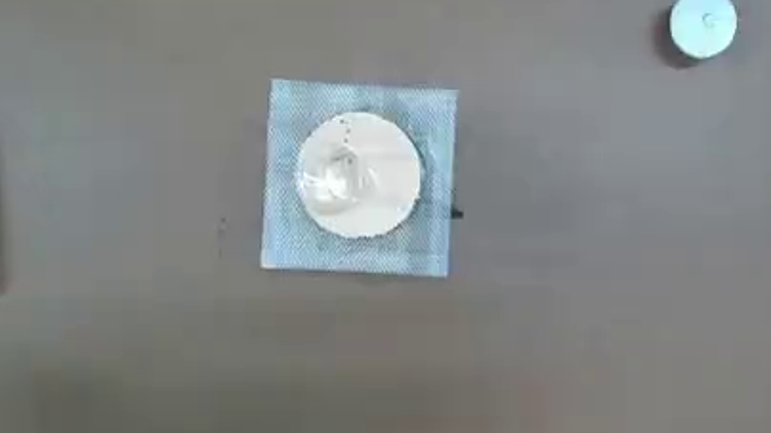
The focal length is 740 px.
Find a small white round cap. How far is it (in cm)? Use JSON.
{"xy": [701, 21], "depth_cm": 57.2}
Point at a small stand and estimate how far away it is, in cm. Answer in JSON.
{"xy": [361, 174], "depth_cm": 49.3}
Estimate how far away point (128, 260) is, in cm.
63.0
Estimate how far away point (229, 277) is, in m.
0.630
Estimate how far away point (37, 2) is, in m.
0.611
